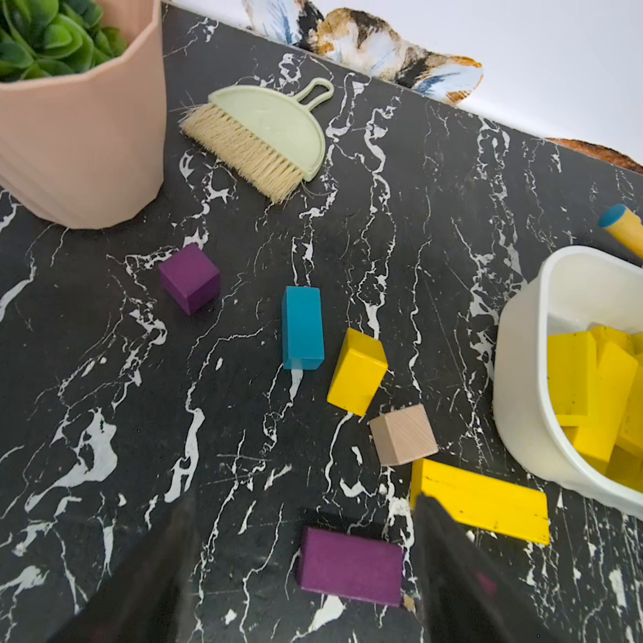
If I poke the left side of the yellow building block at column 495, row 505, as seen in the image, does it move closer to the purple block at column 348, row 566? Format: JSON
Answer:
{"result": "no"}
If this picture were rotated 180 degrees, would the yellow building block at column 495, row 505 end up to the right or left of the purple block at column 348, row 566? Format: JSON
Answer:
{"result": "left"}
